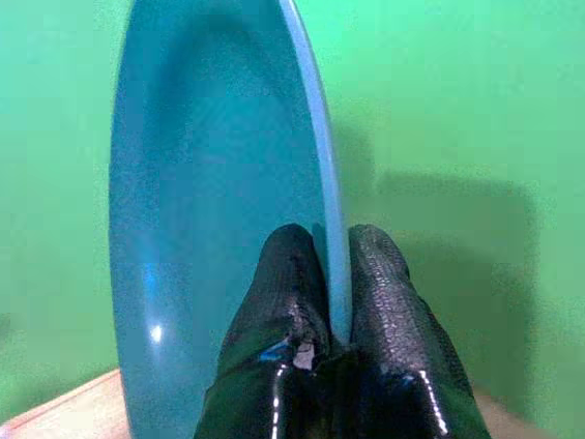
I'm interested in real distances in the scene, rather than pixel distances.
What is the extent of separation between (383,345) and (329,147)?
0.104 ft

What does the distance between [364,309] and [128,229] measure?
18.8cm

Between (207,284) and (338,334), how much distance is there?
5.31 inches

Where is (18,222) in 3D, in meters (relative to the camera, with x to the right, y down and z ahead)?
(-0.255, 0.002, 0.388)

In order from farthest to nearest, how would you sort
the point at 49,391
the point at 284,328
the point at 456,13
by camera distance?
1. the point at 49,391
2. the point at 456,13
3. the point at 284,328

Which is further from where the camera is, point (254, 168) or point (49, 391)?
point (49, 391)

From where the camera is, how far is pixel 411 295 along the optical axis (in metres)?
0.068

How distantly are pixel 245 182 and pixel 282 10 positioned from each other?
0.257 ft

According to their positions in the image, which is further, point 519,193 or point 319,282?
point 519,193

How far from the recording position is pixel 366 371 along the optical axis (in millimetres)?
61

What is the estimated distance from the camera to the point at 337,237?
6.9cm

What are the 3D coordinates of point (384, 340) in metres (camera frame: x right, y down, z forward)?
(0.013, 0.018, 0.061)

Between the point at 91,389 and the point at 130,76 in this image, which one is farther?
the point at 91,389

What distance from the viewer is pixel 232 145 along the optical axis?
0.151m

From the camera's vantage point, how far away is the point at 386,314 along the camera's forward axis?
0.211 feet

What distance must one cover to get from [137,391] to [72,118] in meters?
0.291

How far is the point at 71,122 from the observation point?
396 millimetres

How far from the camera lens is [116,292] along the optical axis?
0.748ft

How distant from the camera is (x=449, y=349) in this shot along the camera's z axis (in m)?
0.063

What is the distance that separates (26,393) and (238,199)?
0.387m

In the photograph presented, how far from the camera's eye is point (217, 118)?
0.520 ft

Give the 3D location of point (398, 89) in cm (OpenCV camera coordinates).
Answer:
(8.5, -10.4, 33.4)

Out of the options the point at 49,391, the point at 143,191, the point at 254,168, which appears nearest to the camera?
the point at 254,168
